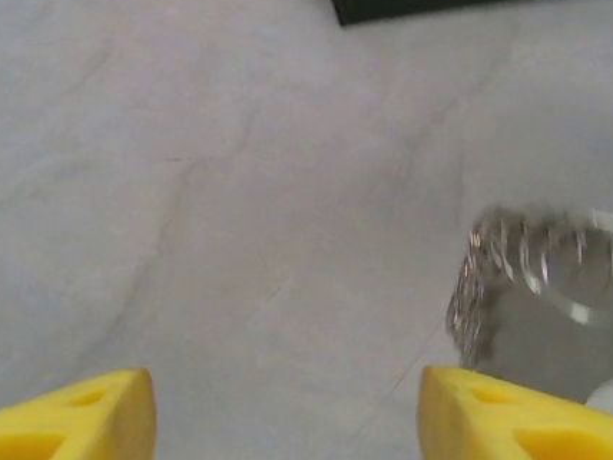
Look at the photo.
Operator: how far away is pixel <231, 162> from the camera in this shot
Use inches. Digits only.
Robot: 14.3
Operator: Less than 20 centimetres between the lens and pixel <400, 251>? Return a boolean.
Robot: false
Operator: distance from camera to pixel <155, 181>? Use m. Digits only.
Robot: 0.355
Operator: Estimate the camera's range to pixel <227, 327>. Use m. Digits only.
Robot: 0.307
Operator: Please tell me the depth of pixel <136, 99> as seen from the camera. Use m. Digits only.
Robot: 0.390
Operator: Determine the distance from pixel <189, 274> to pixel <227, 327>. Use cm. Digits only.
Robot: 3.9
